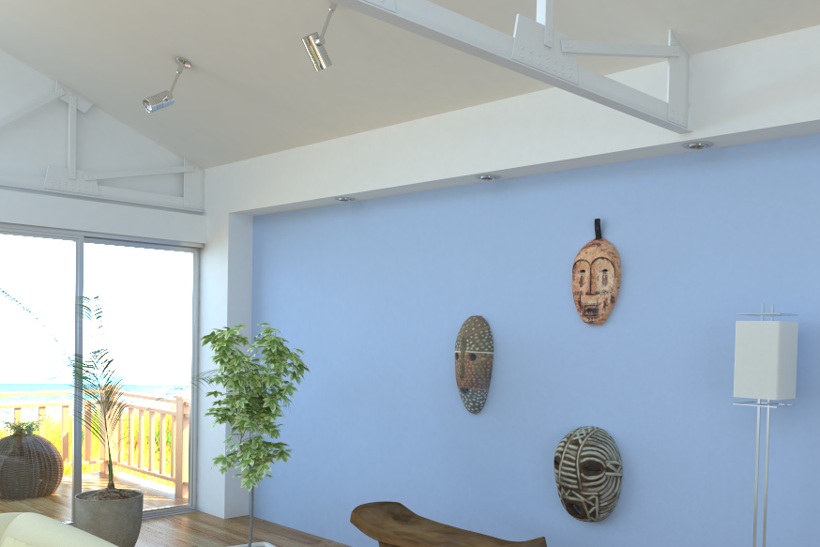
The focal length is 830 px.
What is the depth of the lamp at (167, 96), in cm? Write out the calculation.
Edges: (187, 60), (147, 112)
Actual span ≈ 37.1 cm
Apparent span = sqrt((187 - 147)^2 + (112 - 60)^2) = 66 px
Distance = focal length * actual span / apparent span = 830 * 37.1 / 66 = 466.6 cm
